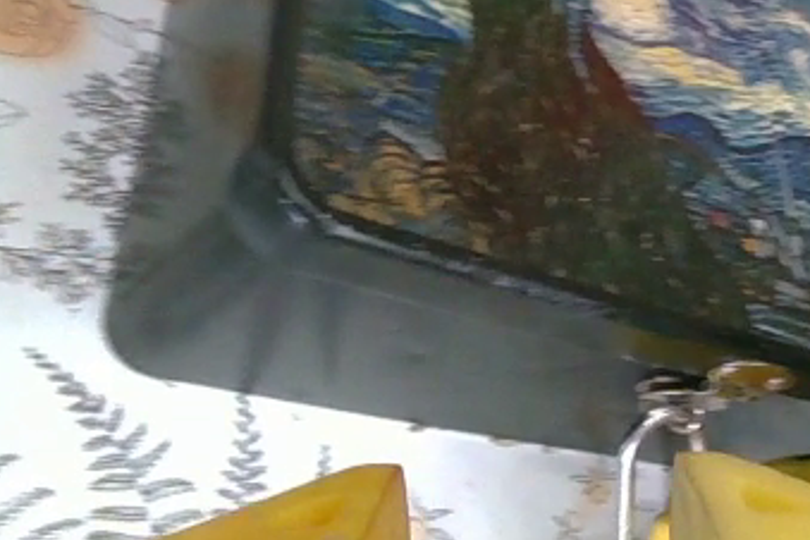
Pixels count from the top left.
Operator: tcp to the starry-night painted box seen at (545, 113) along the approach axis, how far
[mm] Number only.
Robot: 107
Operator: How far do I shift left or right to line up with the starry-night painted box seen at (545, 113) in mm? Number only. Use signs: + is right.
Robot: 2
